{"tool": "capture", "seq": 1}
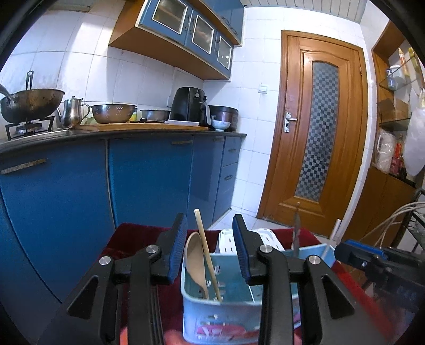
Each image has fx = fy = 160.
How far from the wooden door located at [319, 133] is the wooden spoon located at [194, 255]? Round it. 1.47 m.
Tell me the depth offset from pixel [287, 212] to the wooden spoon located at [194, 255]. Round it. -1.30 m.
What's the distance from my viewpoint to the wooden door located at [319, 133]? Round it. 1.16 m.
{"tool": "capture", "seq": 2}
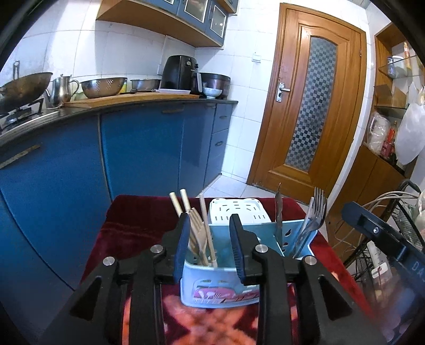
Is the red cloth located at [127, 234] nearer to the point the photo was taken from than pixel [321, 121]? Yes.
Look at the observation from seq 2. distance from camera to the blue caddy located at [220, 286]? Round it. 0.16 m.
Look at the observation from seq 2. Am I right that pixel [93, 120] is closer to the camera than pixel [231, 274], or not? No.
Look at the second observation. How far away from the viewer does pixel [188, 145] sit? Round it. 0.96 m.
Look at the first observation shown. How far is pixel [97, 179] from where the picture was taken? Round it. 0.42 m.
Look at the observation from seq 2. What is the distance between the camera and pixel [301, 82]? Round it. 1.08 m.
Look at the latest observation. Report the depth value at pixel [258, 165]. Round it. 1.57 m.
